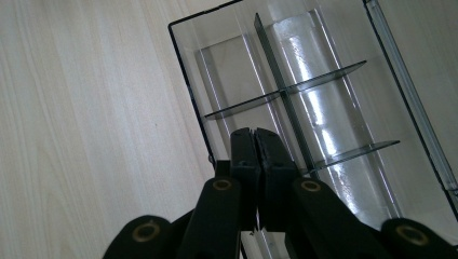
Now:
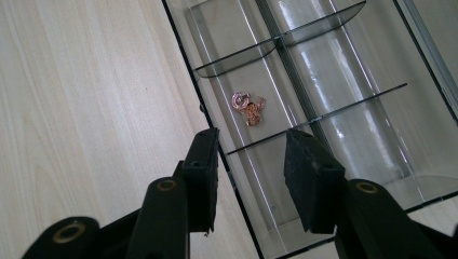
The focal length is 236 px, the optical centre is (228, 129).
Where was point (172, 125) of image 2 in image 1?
[179, 161]
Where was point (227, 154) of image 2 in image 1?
hidden
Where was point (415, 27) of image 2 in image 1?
[408, 94]
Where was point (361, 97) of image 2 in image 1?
[357, 145]
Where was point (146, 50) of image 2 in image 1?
[157, 87]
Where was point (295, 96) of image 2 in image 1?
[296, 141]
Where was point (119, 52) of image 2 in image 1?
[131, 88]
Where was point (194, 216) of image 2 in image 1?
on the gripper
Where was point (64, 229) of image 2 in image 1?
on the gripper
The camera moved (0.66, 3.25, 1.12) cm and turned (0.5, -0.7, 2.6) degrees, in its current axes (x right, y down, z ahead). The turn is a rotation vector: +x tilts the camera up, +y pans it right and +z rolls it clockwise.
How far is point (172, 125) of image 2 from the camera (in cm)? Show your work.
Match in image 1: (179, 161)
Lens distortion: small
With the camera's turn undone = (179, 161) rotated by (-0.5, 0.7, -2.6) degrees = (183, 165)
Disparity in y = 165 - 125 = 40 px
Pixels from centre = 165 - 129 = 36 px
Depth = (focal length · move down - pixels from centre · move ahead) / disparity = (236 · 3.25 - 36 · 1.12) / 40 = (767 - 40.32) / 40 = 726.68 / 40 = 18.2 cm
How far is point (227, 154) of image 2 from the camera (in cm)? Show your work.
Match in image 1: hidden, so can't triangulate
Depth by eye ≈ 17.2 cm
